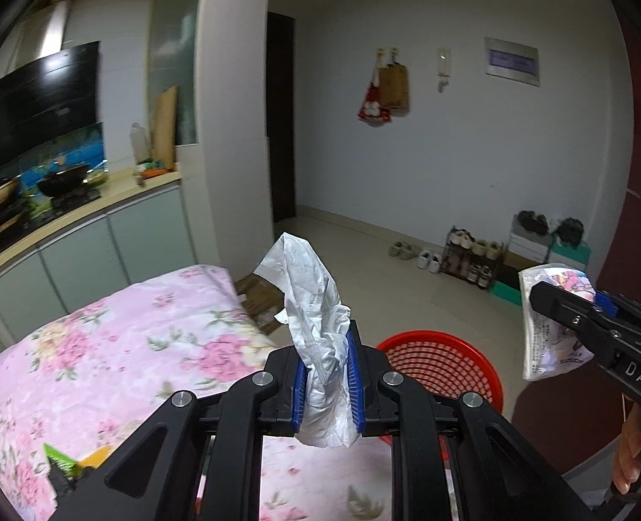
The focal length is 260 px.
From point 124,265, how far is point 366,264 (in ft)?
4.894

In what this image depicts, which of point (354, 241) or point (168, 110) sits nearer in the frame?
point (168, 110)

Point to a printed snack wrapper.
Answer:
[548, 323]

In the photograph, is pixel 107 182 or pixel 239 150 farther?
pixel 107 182

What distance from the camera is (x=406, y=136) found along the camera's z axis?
1.680 m

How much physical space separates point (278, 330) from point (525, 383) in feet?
4.258

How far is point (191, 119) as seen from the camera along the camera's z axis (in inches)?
32.59

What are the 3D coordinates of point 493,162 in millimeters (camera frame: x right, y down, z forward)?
(1146, -658, 1369)

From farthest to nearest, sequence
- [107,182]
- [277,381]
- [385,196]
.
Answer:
[385,196] > [107,182] > [277,381]

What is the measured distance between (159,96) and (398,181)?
1.715 metres

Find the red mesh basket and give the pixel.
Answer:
[451,362]

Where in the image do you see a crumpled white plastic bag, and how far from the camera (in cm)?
(316, 319), 9.4 cm

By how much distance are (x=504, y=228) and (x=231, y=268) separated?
5.728ft

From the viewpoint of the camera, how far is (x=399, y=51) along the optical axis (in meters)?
1.374

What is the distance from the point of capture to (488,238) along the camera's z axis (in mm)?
1590

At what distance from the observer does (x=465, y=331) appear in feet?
4.011

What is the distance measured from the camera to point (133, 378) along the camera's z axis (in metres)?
0.259

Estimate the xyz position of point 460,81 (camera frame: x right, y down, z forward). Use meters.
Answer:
(0.924, -1.196, 1.246)

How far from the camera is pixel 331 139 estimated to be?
2071mm

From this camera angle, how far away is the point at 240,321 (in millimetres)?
372

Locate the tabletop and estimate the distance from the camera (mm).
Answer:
[125,345], 304 mm
